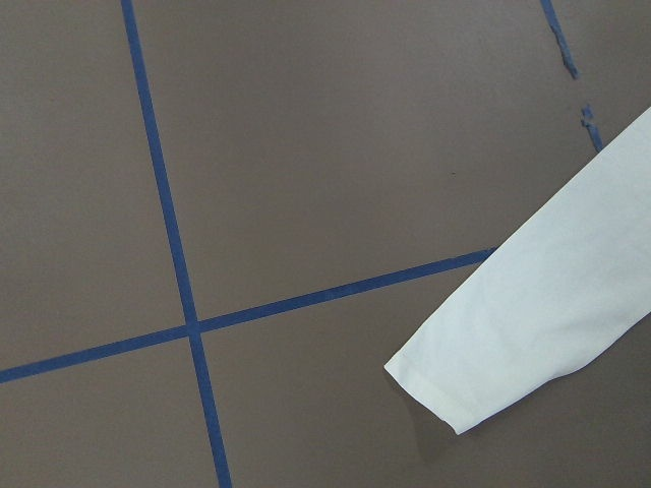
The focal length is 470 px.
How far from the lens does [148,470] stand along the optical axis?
1.246 feet

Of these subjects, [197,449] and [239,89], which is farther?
[239,89]

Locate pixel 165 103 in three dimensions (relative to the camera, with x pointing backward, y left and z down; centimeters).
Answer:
(-43.1, 14.6, -13.1)

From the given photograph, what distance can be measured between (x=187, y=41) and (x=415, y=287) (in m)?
0.310

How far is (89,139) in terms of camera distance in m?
0.422

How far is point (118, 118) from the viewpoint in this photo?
42.7cm

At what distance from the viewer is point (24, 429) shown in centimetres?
38.0

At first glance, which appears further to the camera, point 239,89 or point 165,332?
point 239,89

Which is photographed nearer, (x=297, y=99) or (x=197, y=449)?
(x=197, y=449)

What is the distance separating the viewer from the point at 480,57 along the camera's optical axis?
17.95 inches

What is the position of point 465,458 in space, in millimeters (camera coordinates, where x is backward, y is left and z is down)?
(-394, -116, 176)

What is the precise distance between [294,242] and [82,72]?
0.250 metres

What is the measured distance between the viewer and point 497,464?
39.5 cm

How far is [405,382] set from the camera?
39.7 cm

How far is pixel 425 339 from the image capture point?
1.330ft

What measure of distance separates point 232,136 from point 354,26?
160mm

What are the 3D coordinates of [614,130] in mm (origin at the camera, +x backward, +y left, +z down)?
(-451, -277, -111)

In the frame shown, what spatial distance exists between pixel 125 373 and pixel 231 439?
103mm

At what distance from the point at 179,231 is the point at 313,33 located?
0.226 meters

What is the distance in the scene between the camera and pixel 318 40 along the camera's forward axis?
45.0 cm

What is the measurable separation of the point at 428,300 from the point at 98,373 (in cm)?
28.5
